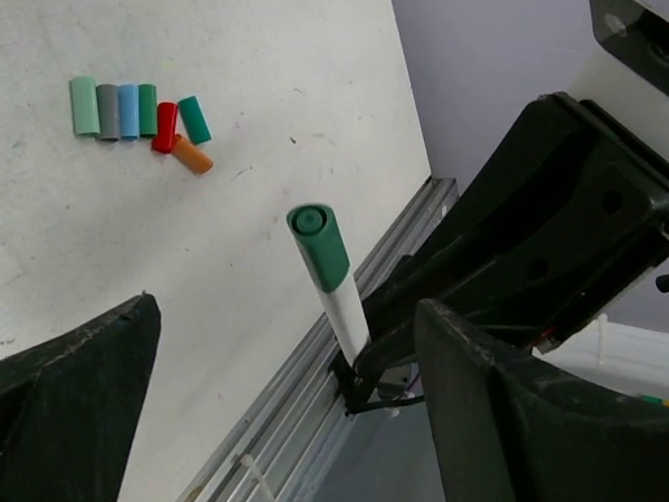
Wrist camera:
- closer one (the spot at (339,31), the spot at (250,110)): the spot at (250,110)
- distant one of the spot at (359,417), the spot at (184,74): the spot at (359,417)
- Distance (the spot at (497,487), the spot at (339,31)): 48.7 centimeters
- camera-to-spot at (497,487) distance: 8.6 centimeters
